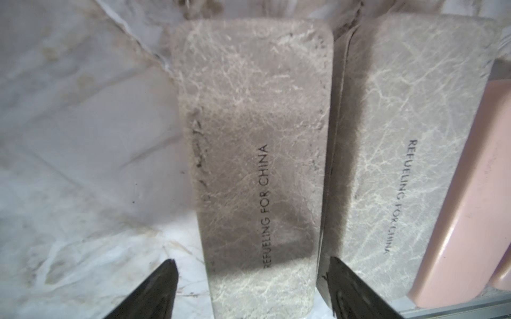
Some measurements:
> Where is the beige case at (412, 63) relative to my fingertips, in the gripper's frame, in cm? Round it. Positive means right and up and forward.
[7, 9, 2]
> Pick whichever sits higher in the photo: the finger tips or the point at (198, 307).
the finger tips
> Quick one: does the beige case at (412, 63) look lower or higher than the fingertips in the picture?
higher
